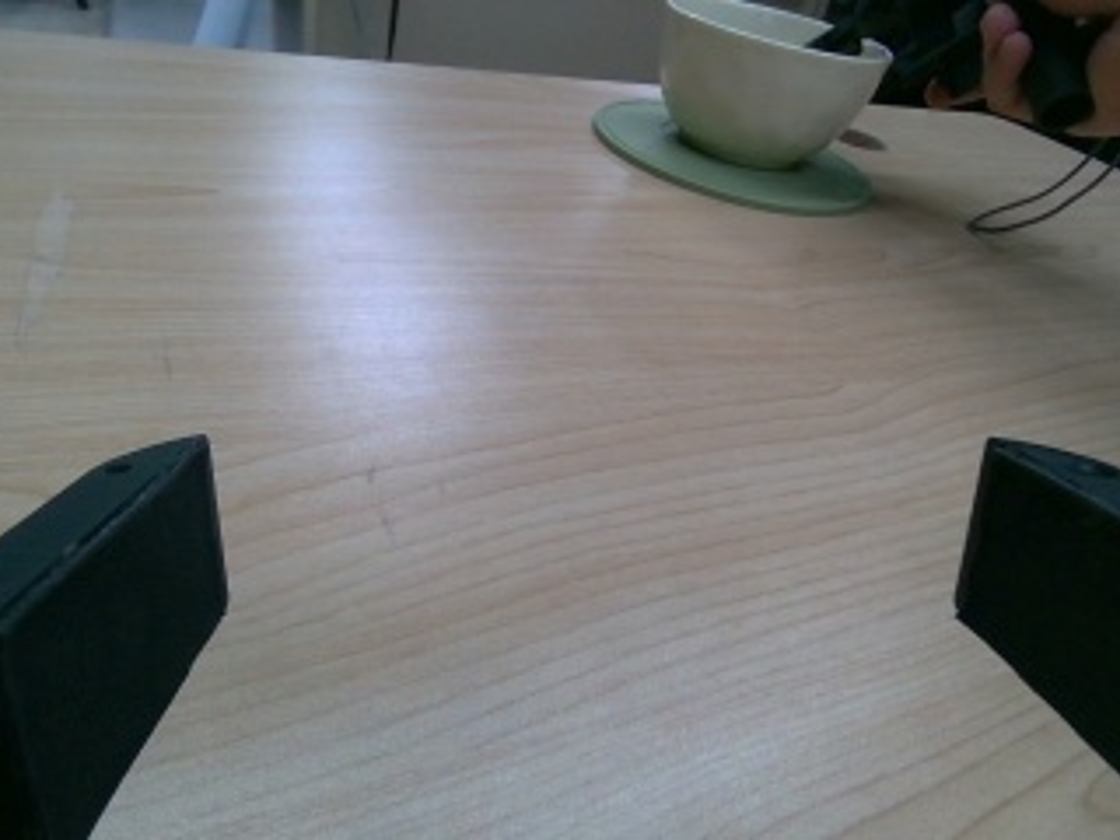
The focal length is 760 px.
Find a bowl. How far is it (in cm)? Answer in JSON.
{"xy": [764, 96], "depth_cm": 36.7}
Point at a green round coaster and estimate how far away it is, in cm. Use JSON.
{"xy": [824, 187], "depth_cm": 41.0}
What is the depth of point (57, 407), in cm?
18.1
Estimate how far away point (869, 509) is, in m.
0.207
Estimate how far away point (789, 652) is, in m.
0.164
